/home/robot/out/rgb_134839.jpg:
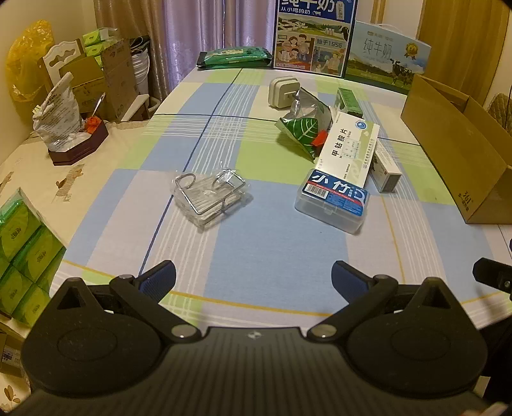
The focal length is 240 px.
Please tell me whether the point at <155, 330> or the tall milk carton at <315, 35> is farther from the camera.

The tall milk carton at <315, 35> is further away.

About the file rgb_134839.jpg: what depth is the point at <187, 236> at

Its depth is about 0.258m.

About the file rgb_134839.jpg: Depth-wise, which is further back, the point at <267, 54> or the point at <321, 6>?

It would be the point at <267, 54>.

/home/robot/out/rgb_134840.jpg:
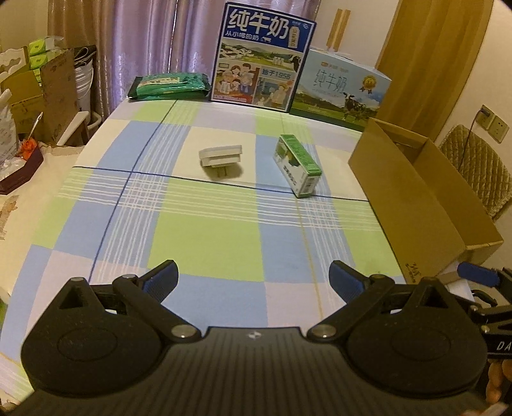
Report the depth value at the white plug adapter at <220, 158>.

Around 0.372m.

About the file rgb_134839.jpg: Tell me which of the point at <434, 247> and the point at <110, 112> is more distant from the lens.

Probably the point at <110, 112>.

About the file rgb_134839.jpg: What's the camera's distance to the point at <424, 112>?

Close to 0.389m.

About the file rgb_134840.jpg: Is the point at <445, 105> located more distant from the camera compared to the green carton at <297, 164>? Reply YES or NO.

YES

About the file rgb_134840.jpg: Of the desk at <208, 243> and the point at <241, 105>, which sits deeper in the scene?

My answer is the point at <241, 105>.

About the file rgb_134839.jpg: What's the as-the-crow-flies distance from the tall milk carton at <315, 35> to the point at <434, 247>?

0.607m or so.

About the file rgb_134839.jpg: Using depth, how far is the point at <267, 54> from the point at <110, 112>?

Around 0.817m.

